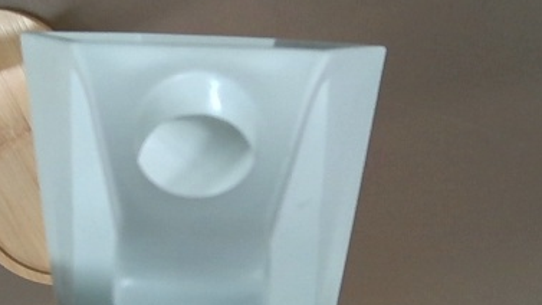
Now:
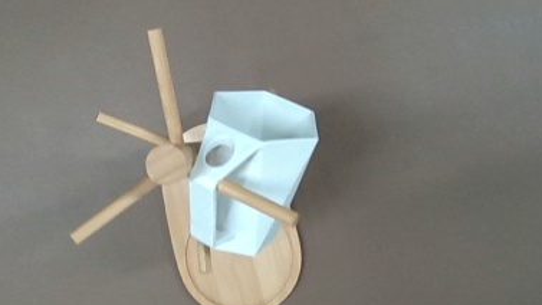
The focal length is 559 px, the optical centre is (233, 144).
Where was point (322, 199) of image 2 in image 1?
hidden
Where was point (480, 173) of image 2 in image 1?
[390, 29]
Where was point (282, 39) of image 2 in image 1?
out of view
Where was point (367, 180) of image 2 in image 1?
hidden
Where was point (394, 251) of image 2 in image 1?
hidden
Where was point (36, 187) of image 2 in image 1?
out of view
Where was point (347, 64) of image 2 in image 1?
out of view
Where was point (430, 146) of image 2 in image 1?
out of view
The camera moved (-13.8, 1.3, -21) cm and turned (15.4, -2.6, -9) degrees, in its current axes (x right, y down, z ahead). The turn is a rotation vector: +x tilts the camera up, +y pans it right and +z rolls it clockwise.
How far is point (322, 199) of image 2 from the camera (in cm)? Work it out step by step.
Same point in image 1: hidden, so can't triangulate
Depth by eye ≈ 61.6 cm
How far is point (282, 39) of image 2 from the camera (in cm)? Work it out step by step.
Same point in image 1: out of view, so can't triangulate
Depth by eye ≈ 61.6 cm
